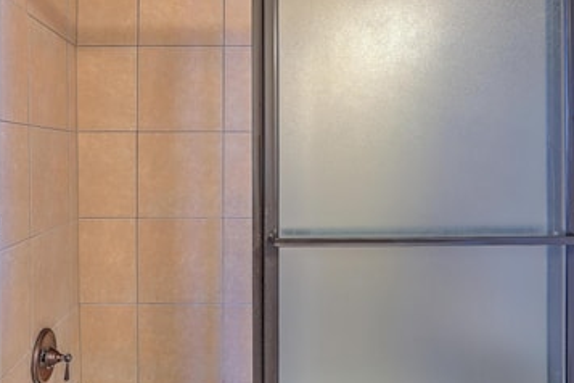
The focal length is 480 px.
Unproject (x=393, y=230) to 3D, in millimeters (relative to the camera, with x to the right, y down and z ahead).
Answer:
(207, 76, 1005)

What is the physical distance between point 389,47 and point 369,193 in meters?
0.30

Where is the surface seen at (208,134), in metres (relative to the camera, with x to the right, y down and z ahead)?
(-0.29, -0.21, 1.70)

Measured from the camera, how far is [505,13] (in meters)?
1.01

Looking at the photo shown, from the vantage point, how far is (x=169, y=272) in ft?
5.67

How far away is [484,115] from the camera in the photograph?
1018 millimetres

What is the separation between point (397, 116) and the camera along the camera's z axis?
992 mm

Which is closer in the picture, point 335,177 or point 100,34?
point 335,177

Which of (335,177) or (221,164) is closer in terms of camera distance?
(335,177)

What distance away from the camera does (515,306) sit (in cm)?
107

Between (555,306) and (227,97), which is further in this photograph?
(227,97)

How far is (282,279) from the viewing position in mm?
988

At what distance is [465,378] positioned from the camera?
1064 millimetres

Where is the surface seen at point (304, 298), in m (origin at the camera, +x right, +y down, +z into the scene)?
(0.03, 0.21, 1.00)

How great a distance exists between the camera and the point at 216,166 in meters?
1.72

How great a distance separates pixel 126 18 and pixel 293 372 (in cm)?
129

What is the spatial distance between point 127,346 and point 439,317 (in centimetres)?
116

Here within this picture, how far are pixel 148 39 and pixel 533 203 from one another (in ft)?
4.19

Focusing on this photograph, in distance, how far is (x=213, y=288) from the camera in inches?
69.2

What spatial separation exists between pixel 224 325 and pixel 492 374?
0.96 meters

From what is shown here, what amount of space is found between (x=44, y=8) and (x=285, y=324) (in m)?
1.06
